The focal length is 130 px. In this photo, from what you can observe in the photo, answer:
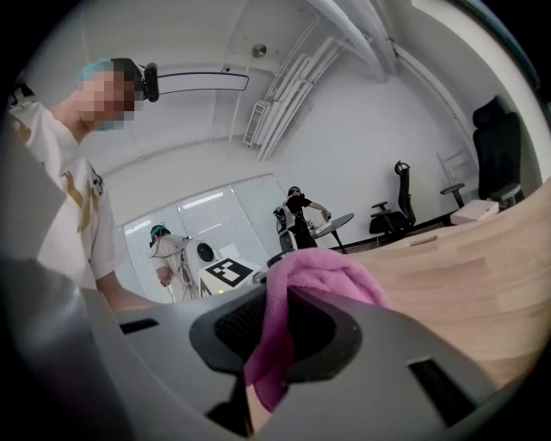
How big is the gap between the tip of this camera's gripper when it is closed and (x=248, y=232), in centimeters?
237.1

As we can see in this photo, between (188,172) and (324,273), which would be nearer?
(324,273)

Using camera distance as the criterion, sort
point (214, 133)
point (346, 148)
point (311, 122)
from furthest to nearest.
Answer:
1. point (214, 133)
2. point (311, 122)
3. point (346, 148)

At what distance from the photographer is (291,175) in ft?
9.520

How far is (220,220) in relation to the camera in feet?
7.445

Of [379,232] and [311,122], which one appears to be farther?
[311,122]

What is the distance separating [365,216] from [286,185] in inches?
73.95

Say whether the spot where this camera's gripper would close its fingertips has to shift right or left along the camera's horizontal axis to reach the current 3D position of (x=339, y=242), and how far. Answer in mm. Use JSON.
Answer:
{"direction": "right", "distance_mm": 936}

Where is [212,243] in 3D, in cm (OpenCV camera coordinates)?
(-114.4, 38.8, 209.4)

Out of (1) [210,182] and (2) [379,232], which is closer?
(2) [379,232]

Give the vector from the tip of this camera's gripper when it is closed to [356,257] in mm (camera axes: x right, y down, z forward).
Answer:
(370, 118, 430)

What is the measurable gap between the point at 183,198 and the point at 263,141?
1.936 m

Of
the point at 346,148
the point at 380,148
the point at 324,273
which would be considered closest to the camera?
the point at 324,273

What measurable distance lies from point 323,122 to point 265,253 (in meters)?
2.596

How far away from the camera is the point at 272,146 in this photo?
8.622 ft

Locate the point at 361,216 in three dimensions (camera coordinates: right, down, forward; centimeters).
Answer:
(139.7, -7.3, 197.9)

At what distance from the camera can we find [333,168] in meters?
2.079

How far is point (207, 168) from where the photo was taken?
2.407m

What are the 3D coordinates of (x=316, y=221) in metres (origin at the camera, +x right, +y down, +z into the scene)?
(0.830, 0.018, 2.769)

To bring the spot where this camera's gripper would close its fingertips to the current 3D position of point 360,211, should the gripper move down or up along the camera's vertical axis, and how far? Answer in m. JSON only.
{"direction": "up", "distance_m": 0.212}

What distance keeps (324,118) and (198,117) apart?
226.0 cm

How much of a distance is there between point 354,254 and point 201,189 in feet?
8.572

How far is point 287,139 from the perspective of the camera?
8.588 feet

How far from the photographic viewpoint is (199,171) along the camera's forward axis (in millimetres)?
2315

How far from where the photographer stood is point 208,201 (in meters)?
2.271

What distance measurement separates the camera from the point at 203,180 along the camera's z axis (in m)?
2.315

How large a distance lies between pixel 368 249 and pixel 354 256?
1738 millimetres
